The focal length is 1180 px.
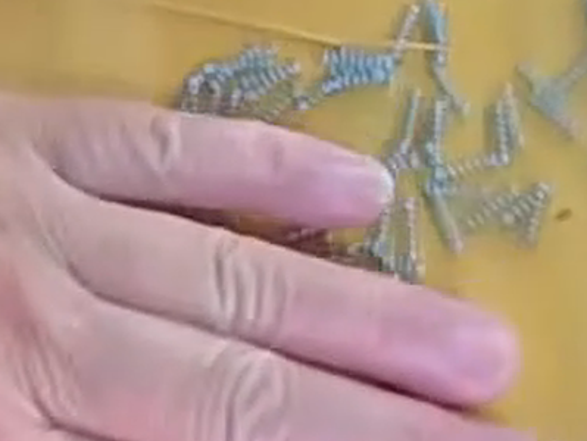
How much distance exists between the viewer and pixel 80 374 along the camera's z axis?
17.2 cm

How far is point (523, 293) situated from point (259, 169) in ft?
0.165

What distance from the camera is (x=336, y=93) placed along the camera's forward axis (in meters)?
0.213

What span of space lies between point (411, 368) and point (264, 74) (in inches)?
2.49

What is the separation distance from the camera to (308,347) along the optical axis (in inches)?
7.14

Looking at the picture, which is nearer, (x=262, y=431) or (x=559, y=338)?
(x=262, y=431)

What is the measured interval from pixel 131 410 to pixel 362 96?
7.4 cm

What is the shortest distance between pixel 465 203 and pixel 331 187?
0.087 feet

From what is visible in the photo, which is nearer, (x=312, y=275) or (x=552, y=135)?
(x=312, y=275)

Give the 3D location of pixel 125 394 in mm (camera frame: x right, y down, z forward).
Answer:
(-25, 26, 173)

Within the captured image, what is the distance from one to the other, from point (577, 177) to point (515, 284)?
0.023m

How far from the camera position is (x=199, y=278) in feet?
0.590

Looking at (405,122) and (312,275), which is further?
(405,122)

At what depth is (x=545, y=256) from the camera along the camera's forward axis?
0.668 feet

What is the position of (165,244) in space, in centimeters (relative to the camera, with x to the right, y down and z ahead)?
(-2.0, 0.4, 18.3)

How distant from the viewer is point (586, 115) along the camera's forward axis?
21.3 cm

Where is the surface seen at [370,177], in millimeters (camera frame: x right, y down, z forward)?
(13, -7, 195)

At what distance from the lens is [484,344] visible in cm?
18.5

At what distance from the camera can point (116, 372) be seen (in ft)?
0.567

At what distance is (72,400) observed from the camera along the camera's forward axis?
17.2 cm
